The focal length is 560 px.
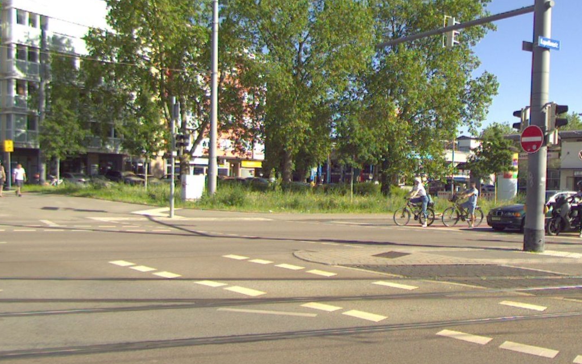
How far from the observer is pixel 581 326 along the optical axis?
237 inches

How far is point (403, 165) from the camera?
150ft

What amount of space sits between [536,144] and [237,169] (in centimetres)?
5805

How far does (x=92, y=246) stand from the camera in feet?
39.9

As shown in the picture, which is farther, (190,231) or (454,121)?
(454,121)

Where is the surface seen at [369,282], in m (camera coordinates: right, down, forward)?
(1.23, 1.49, 8.53)

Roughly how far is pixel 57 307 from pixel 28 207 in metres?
19.8

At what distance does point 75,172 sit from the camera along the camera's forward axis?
46465 mm

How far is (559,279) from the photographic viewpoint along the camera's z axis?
9026 millimetres

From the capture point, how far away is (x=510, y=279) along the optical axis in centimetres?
888

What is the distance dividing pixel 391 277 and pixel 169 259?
13.6 feet

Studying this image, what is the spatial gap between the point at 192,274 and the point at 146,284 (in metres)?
0.91

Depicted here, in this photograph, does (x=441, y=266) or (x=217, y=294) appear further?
(x=441, y=266)

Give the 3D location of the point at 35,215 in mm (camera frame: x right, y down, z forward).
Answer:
(-9498, 1210, 21986)

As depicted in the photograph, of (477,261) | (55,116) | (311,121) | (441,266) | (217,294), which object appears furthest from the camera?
(311,121)

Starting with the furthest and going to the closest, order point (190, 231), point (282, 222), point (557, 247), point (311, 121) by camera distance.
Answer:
point (311, 121)
point (282, 222)
point (190, 231)
point (557, 247)

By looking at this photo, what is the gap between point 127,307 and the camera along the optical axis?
270 inches

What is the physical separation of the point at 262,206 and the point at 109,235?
43.6ft

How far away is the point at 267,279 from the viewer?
8.75 meters

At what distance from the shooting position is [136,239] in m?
13.9

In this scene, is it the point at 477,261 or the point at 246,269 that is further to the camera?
the point at 477,261

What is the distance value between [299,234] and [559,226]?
801 cm

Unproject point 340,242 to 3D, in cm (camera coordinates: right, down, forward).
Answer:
(126, 144, 1386)
